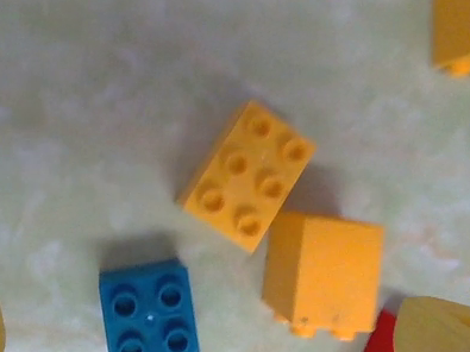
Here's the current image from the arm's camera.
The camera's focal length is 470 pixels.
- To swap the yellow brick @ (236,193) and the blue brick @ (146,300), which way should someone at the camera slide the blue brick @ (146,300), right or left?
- Right
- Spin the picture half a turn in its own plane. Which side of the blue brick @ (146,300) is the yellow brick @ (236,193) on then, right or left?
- Left
